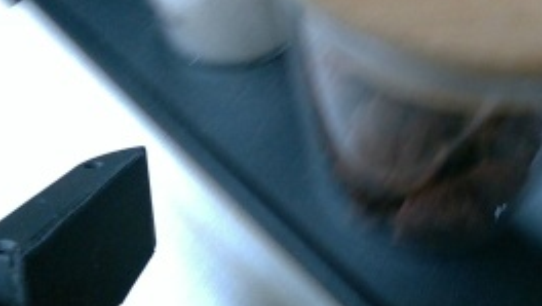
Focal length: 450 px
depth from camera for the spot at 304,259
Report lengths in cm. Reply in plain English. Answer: In this image, the depth of the spot at 304,259 is roughly 11.8 centimetres.
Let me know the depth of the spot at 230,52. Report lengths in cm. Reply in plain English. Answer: The spot at 230,52 lies at roughly 14.9 centimetres from the camera.
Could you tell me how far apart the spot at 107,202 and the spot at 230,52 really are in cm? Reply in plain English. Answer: The estimated distance from the spot at 230,52 to the spot at 107,202 is 8.4 centimetres.
